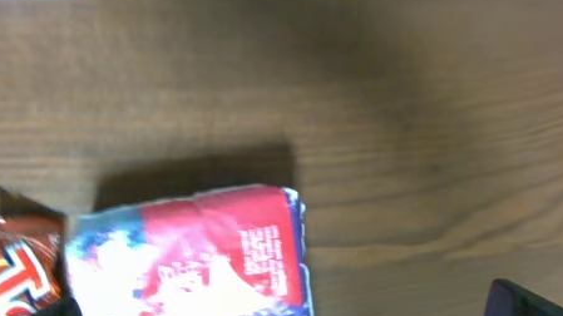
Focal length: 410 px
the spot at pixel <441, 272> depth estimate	300 mm
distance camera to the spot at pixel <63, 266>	225 mm
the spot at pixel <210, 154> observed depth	257 mm
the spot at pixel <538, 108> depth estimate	316 mm
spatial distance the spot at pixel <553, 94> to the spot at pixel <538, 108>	18 mm
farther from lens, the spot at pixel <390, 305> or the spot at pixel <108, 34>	the spot at pixel <390, 305>
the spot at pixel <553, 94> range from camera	319 mm
